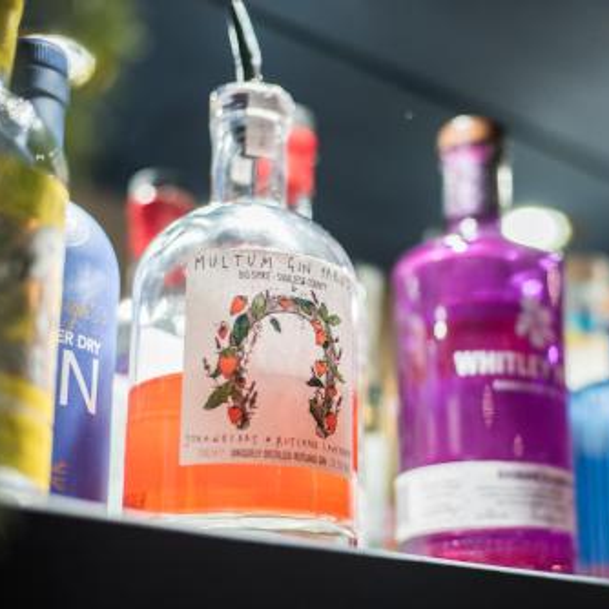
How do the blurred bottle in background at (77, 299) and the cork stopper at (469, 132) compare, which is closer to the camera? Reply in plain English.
The nearer one is the blurred bottle in background.
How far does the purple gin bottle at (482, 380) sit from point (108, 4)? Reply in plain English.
I'd say 0.29m.
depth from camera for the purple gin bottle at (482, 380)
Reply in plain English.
The purple gin bottle at (482, 380) sits about 1.17m away.
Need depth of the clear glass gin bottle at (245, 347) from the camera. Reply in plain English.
Depth: 1.03m.
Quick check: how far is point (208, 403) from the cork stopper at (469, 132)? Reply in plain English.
Close to 0.31m.
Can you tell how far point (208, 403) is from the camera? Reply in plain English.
About 1.02m from the camera.
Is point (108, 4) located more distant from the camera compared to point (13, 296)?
Yes.
